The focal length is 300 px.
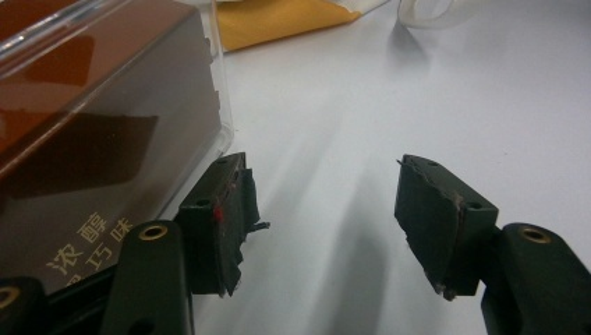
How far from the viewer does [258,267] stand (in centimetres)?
10.8

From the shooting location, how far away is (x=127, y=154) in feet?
0.266

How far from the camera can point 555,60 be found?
192mm

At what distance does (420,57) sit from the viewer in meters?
0.185

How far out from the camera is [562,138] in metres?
0.155

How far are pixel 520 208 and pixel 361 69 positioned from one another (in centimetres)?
10.6

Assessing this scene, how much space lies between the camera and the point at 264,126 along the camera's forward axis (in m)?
0.145

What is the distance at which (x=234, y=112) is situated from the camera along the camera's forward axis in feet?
0.487

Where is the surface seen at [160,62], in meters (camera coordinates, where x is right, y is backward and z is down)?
(-0.037, -0.082, -0.029)

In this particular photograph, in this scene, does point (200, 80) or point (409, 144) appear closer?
point (200, 80)

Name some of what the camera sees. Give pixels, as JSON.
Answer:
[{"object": "clear-walled brown box", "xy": [105, 140]}]

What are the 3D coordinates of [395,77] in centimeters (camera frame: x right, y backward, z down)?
(5.7, -17.3, -5.2)

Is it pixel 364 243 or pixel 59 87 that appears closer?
pixel 59 87

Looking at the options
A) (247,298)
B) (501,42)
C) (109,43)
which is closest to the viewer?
(109,43)

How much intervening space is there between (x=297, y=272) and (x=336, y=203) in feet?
0.108

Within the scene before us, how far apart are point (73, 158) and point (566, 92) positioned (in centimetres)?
23.8

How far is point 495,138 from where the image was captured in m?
0.152

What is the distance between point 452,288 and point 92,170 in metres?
0.091
